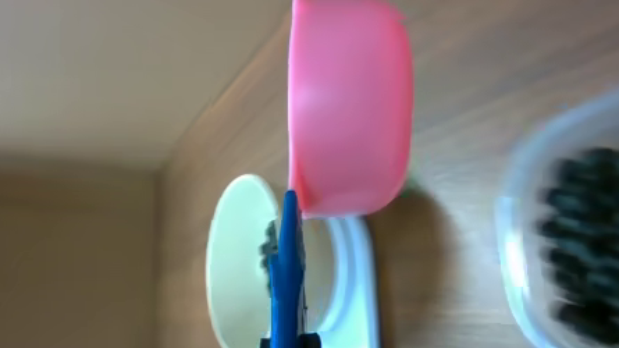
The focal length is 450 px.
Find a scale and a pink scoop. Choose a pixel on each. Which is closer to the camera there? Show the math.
Scale: at (342, 295), depth ≈ 38.9 cm
Pink scoop: at (351, 87), depth ≈ 12.6 cm
Depths: 12.6 < 38.9
Closer: pink scoop
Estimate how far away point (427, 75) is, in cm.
36.1
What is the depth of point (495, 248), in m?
0.301
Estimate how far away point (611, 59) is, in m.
0.245
